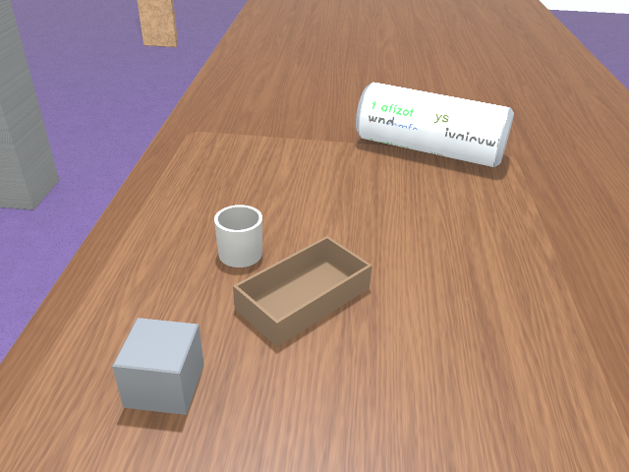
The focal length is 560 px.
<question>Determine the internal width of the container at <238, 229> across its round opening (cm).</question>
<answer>Approximately 3 centimetres.</answer>
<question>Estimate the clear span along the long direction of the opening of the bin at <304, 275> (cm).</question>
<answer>Approximately 7 centimetres.</answer>
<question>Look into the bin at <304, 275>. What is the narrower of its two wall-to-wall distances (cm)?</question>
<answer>Approximately 4 centimetres.</answer>
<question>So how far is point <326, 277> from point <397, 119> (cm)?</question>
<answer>Approximately 19 centimetres.</answer>
